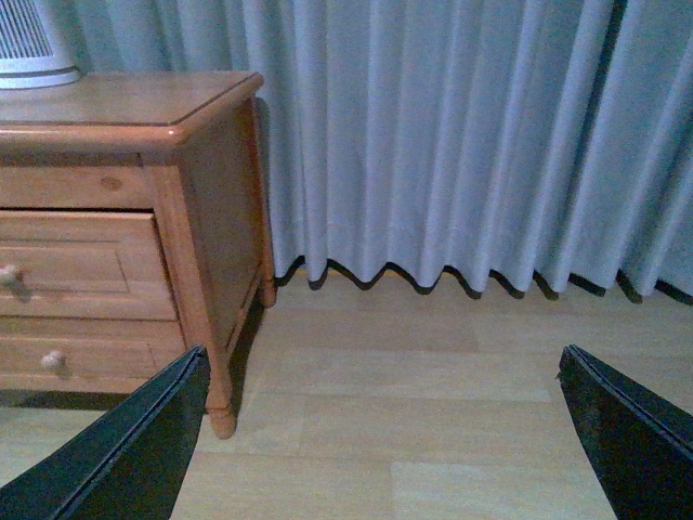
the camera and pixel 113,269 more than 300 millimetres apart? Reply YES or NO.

YES

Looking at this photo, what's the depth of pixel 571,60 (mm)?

735 millimetres

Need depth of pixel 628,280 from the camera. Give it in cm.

104.5 centimetres

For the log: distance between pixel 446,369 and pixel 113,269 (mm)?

614 millimetres

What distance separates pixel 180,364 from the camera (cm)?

9.1 centimetres

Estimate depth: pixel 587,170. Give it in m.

0.827 metres

